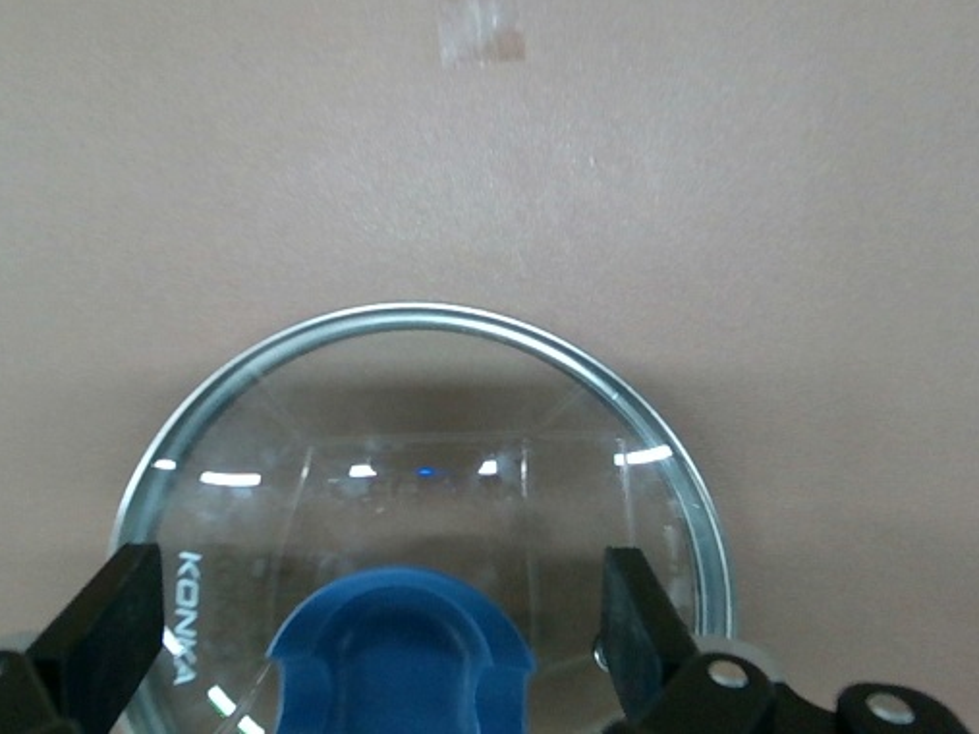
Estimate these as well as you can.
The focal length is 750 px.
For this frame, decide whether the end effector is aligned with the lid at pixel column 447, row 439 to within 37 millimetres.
Yes.

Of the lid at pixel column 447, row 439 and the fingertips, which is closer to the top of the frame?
The lid at pixel column 447, row 439.

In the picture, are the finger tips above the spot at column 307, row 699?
Yes.

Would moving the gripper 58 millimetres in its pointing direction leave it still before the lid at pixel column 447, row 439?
No.

